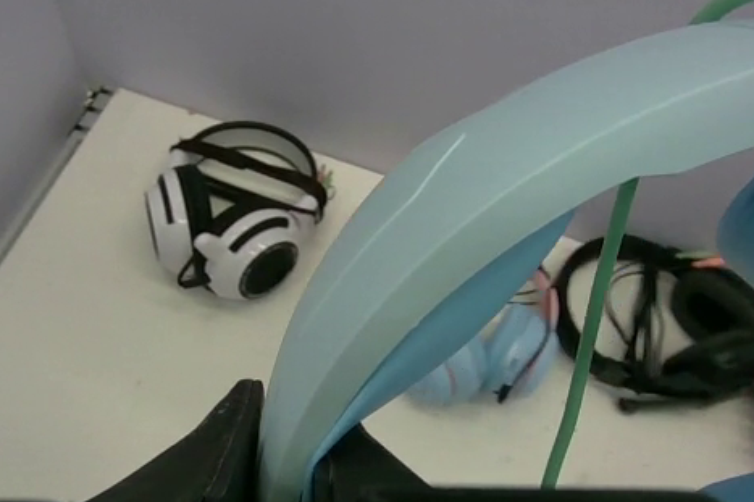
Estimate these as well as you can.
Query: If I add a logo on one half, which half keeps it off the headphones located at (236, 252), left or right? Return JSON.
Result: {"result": "right"}
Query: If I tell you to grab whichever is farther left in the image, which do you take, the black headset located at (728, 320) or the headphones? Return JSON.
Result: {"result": "the headphones"}
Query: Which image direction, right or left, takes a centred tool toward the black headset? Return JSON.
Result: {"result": "right"}
